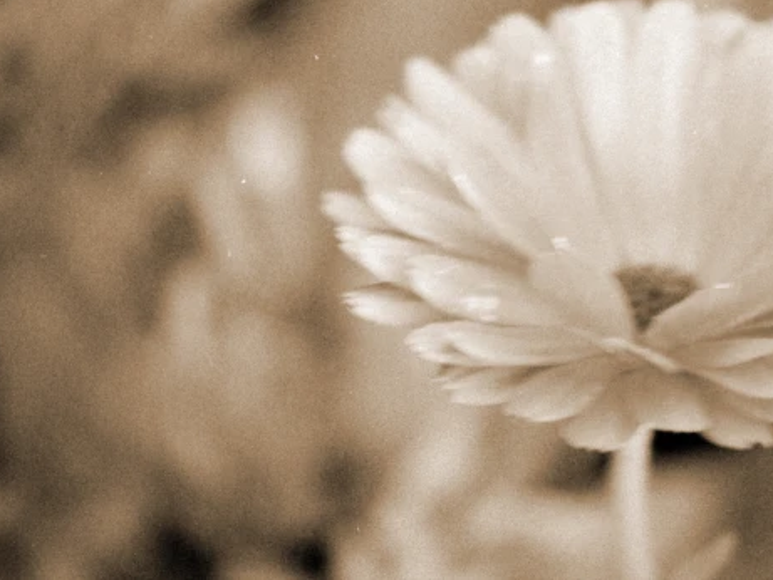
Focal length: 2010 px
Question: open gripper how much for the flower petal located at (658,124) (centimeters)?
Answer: 0.5 cm

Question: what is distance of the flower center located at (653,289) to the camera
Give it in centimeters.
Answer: 17.6 cm

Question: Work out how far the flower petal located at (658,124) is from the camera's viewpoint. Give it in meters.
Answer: 0.182 m

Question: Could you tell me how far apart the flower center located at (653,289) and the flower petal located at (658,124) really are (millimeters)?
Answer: 16 mm

